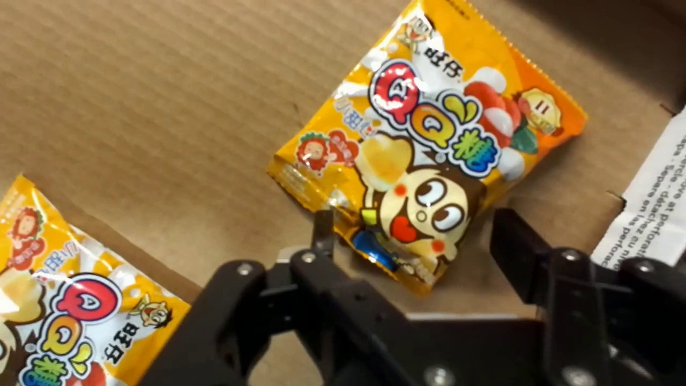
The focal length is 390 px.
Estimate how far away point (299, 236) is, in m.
0.182
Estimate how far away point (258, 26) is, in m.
0.174
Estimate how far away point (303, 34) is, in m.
0.175
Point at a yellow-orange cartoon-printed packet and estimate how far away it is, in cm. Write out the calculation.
Location: (439, 122)
Edges: (341, 234), (513, 48)
Size in pixels = √((513 - 341)² + (234 - 48)²) = 253 px
Physical size ≈ 10.9 cm
Distance from the camera = focal length × physical size / size in pixels = 390 × 10.9 / 253 = 16.8 cm
